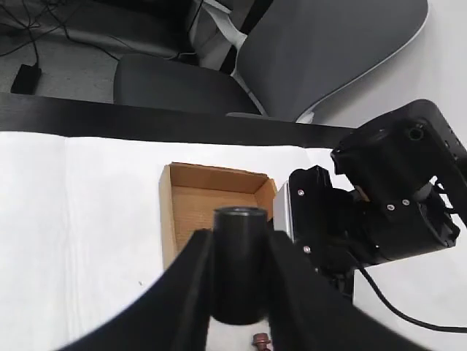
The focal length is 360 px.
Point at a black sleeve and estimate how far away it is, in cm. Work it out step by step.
Location: (240, 242)
Opposite edges: (241, 206), (241, 325)
Apparent span = 325 − 206 = 119 px
True span ≈ 3.5 cm
Distance = focal length × true span / apparent span = 360 × 3.5 / 119 = 10.6 cm
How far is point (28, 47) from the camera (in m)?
1.61
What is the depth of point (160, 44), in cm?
207.9
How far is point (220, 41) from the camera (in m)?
1.75
